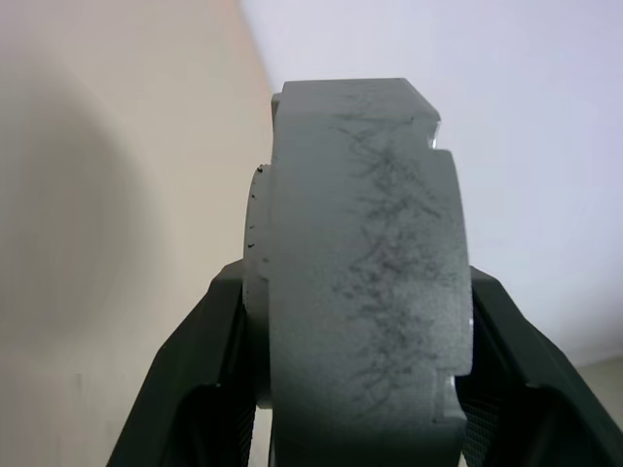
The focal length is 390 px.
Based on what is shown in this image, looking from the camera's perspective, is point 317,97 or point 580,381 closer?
point 580,381

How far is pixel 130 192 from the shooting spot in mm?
213

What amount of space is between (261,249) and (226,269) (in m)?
0.024

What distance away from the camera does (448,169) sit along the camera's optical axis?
0.067 meters

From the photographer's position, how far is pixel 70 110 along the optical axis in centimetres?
18.1

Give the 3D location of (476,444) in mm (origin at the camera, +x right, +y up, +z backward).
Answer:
(29, -37, -67)

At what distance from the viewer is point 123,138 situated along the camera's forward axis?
0.715 feet

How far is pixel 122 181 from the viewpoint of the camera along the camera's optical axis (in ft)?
0.682

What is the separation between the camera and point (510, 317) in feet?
0.219

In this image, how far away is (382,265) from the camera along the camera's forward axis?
61mm

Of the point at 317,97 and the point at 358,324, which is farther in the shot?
the point at 317,97

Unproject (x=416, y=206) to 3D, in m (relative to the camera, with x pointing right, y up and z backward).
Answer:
(0.017, 0.005, -0.064)

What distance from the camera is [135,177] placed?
0.725 feet

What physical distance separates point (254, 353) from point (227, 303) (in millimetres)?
10

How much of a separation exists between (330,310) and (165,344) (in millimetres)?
29

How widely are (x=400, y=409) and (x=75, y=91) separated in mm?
209

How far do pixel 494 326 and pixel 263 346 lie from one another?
0.130 feet

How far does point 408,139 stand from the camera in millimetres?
70

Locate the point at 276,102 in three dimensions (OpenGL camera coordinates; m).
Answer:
(-0.007, 0.029, -0.083)
